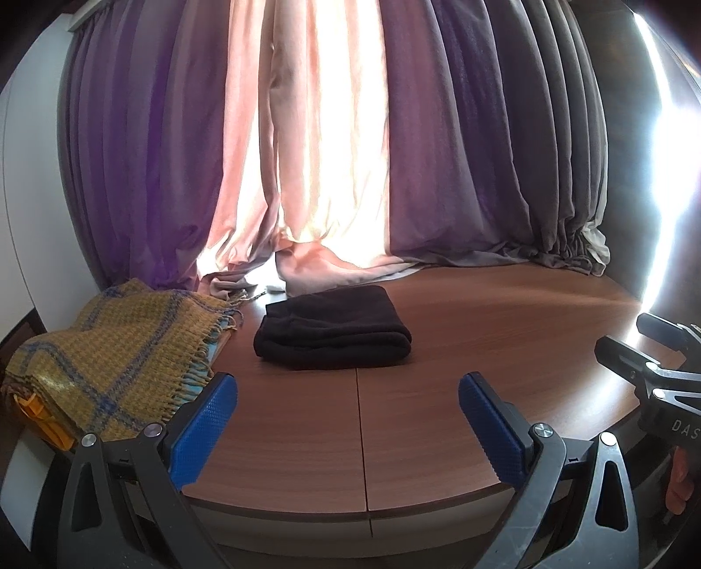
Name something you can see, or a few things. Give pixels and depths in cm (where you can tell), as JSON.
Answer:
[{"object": "black pants", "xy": [333, 335], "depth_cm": 45.9}, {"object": "yellow plaid blanket", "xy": [110, 359]}, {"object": "wooden table", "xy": [438, 416], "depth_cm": 36.0}]

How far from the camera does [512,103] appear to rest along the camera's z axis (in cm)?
51.5

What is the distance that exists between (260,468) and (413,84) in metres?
0.827

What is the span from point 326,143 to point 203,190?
32.0cm

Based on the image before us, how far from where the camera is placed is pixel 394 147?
607 mm

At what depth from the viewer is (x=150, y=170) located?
19.48 inches

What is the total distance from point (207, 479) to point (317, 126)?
68.1cm

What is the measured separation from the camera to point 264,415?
1.279 ft

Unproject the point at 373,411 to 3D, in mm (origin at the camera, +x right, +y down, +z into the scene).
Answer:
(37, 165, 383)

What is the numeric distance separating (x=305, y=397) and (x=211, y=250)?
1.632 ft

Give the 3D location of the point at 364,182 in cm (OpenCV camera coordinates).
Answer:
(3.7, -29.0, 62.1)

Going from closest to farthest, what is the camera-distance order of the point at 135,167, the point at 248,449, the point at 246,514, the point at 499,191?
the point at 246,514
the point at 248,449
the point at 135,167
the point at 499,191

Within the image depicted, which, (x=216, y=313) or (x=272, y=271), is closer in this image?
(x=216, y=313)

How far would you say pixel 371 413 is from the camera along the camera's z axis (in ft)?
1.247

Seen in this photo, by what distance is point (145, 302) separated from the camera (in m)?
0.551

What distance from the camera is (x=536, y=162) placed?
1.853 feet

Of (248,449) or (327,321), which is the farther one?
(327,321)

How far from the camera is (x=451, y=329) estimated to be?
0.524 metres
